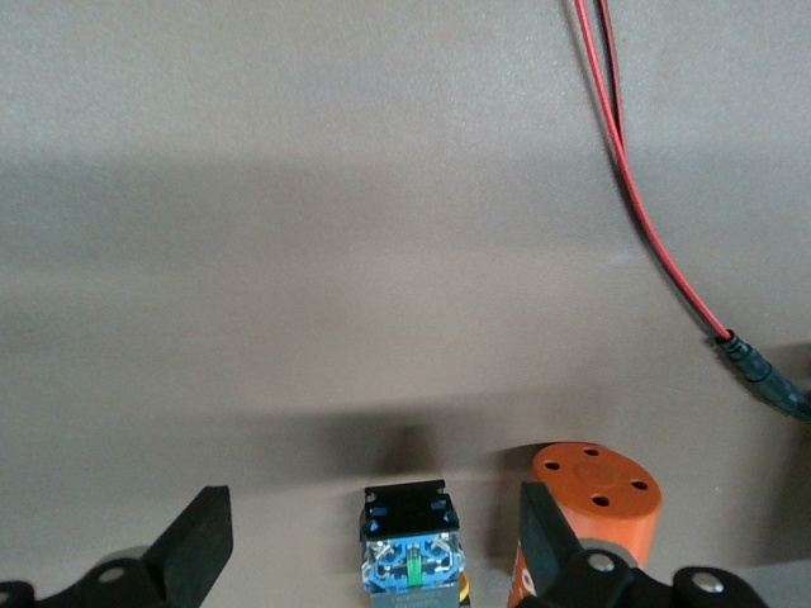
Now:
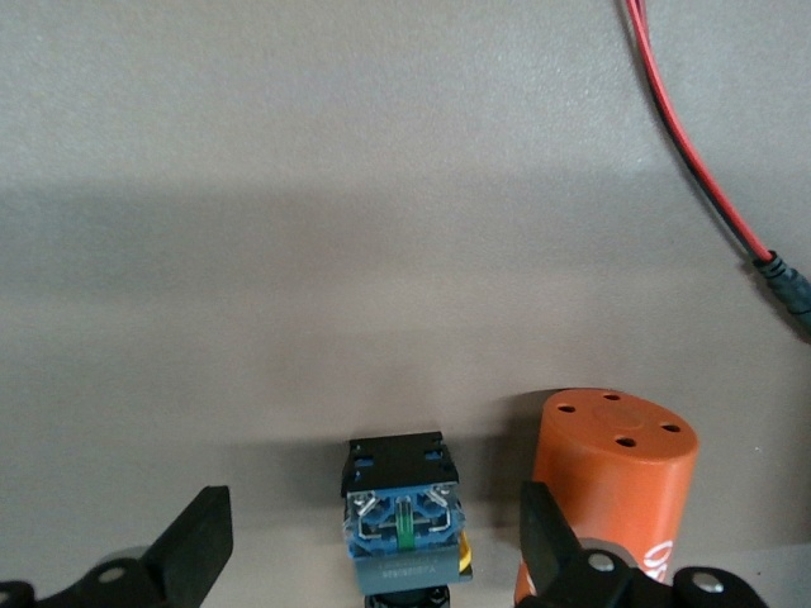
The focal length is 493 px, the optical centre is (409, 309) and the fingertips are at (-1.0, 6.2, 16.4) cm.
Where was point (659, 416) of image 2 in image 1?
[631, 472]
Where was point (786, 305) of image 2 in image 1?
[743, 374]
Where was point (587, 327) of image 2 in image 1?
[571, 392]
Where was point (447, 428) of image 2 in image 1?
[449, 478]
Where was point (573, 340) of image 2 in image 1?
[559, 402]
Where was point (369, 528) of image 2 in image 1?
[384, 569]
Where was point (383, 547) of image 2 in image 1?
[395, 585]
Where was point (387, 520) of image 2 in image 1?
[399, 562]
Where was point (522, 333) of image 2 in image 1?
[515, 398]
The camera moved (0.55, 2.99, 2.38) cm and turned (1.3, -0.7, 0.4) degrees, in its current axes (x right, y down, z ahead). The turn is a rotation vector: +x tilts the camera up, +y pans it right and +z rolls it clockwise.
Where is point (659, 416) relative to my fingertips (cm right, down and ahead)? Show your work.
In image 1: (631, 472)
Lens distortion: small
Corrected for the turn = (631, 472) rotated by (-1.3, 0.7, -0.4) degrees = (641, 484)
Parallax in y = 484 − 416 = 68 px
Pixels from centre = 484 − 309 = 175 px
Depth = (focal length × move down − pixels from centre × move ahead) ÷ parallax = (493 × 2.99 − 175 × 2.38) ÷ 68 = (1474.07 − 416.5) ÷ 68 = 1057.57 ÷ 68 = 15.6 cm
Right of the camera = (x − centre x) × depth ÷ focal length = (659 − 409) × 15.6 ÷ 493 = 7.9 cm
Down from the camera = (y − centre y) × depth ÷ focal length = (416 − 309) × 15.6 ÷ 493 = 3.4 cm
Offset = (right, down, depth) − fingertips = (7.9, 3.4, 15.6) − (-1.0, 6.2, 16.4) = (8.9, -2.8, -0.8) cm
Between the fingers? no
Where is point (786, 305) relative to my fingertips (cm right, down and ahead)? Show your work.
In image 1: (743, 374)
Lens distortion: small
Corrected for the turn = (743, 374) rotated by (-1.3, 0.7, -0.4) degrees = (753, 384)
Parallax in y = 384 − 305 = 79 px
Pixels from centre = 384 − 309 = 75 px
Depth = (focal length × move down − pixels from centre × move ahead) ÷ parallax = (493 × 2.99 − 75 × 2.38) ÷ 79 = (1474.07 − 178.5) ÷ 79 = 1295.57 ÷ 79 = 16.4 cm
Right of the camera = (x − centre x) × depth ÷ focal length = (786 − 409) × 16.4 ÷ 493 = 12.5 cm
Down from the camera = (y − centre y) × depth ÷ focal length = (305 − 309) × 16.4 ÷ 493 = -0.1 cm
Offset = (right, down, depth) − fingertips = (12.5, -0.1, 16.4) − (-1.0, 6.2, 16.4) = (13.5, -6.3, 0.0) cm
Between the fingers? no
